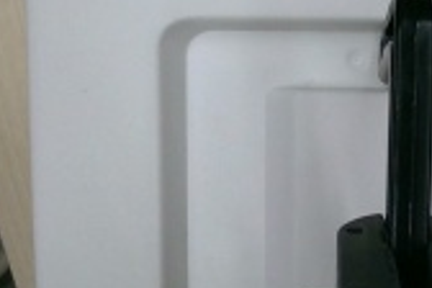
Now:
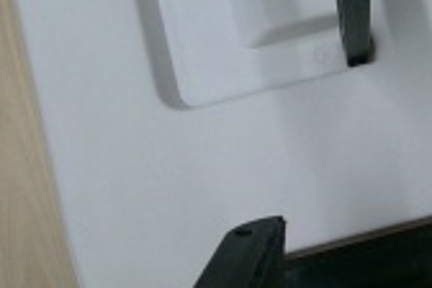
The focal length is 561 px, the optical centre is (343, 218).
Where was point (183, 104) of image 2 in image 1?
out of view
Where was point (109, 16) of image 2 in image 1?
out of view
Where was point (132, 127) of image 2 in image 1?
out of view
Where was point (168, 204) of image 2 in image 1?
out of view
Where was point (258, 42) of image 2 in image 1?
out of view
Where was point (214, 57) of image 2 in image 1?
out of view
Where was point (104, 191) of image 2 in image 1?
out of view
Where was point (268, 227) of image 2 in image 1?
on the gripper
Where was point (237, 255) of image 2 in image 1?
on the gripper
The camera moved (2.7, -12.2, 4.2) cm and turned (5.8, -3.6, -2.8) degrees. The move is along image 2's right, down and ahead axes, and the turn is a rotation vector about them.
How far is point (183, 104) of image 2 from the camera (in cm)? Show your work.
In image 1: out of view, so can't triangulate
Estimated depth ≈ 15.2 cm
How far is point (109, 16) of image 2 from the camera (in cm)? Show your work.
In image 1: out of view, so can't triangulate
Estimated depth ≈ 15.1 cm
